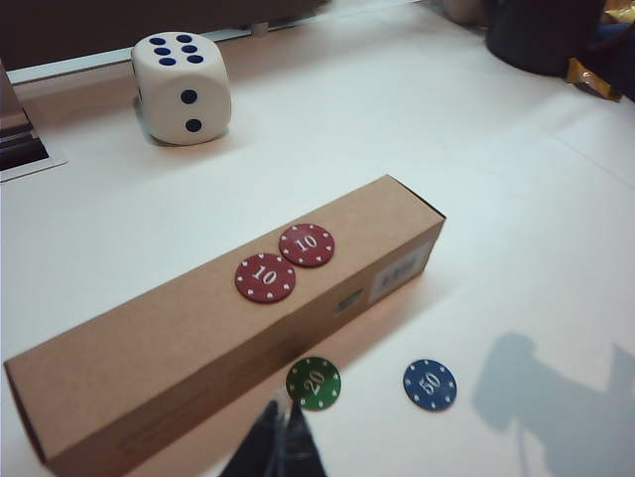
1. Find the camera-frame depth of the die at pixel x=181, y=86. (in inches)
Its depth is about 16.5 inches.
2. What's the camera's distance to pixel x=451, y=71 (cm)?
Depth: 64.2 centimetres.
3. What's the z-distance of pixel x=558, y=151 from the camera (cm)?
About 54.3 centimetres from the camera.
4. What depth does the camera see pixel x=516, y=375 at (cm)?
34.1 centimetres, roughly.
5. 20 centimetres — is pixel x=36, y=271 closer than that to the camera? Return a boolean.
false
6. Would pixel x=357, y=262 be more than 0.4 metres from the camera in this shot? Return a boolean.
false
